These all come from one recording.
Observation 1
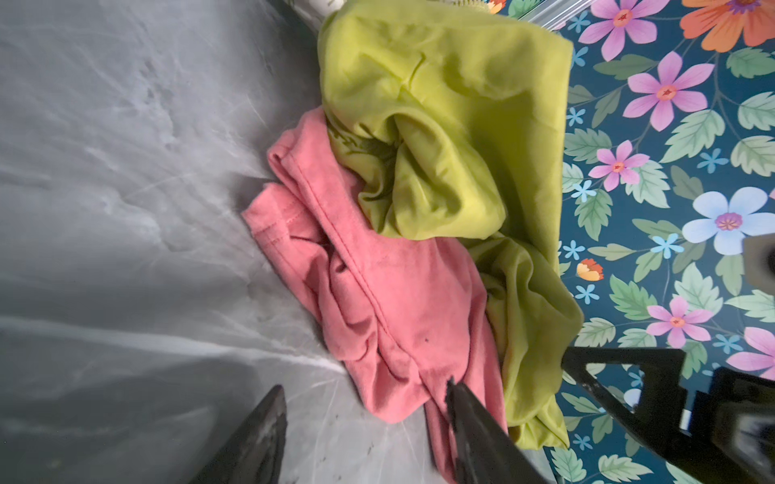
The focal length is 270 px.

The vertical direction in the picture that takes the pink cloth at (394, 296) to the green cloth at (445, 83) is up.
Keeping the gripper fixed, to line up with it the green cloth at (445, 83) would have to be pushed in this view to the left.
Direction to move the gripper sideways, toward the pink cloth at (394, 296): right.
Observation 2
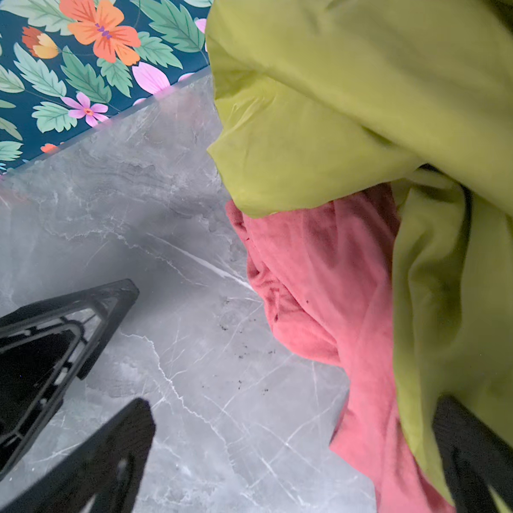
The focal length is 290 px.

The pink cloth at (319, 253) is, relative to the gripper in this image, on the right.
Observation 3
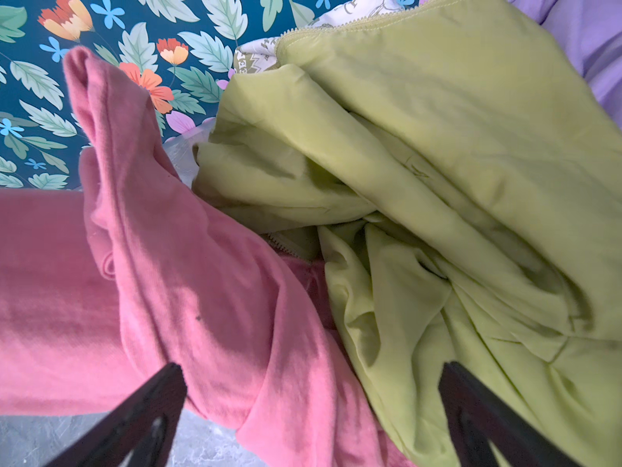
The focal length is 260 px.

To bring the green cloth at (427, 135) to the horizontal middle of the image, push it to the left.
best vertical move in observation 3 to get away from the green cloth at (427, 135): down
